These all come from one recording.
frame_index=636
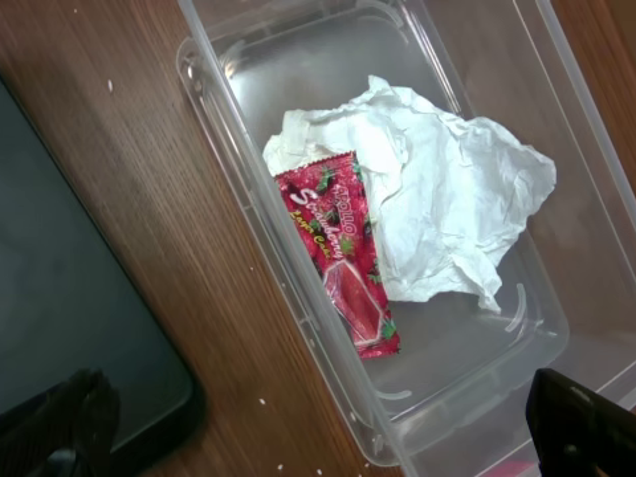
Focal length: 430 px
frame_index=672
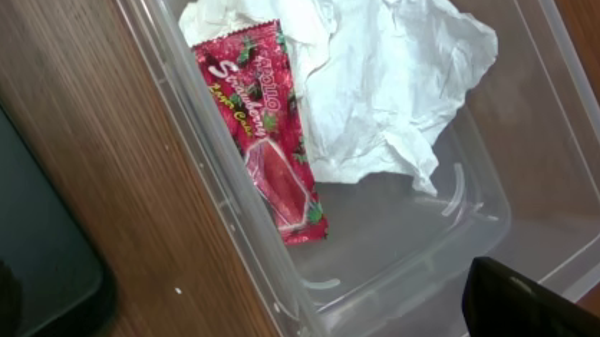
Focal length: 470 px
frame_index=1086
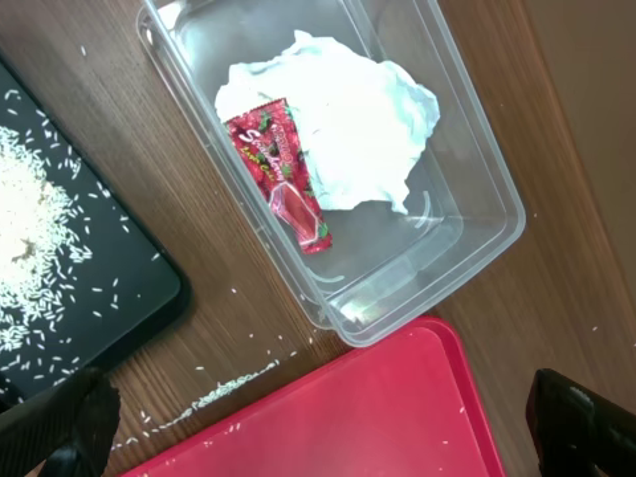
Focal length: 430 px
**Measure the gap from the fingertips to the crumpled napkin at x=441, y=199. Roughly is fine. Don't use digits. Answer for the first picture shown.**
nine inches

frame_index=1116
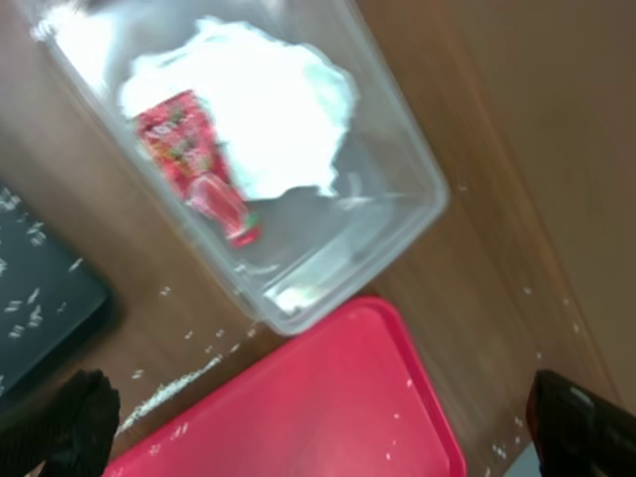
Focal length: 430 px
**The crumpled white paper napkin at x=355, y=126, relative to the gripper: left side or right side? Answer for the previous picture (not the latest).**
right

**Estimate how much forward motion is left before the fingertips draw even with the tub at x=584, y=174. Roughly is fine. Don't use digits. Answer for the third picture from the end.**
six inches

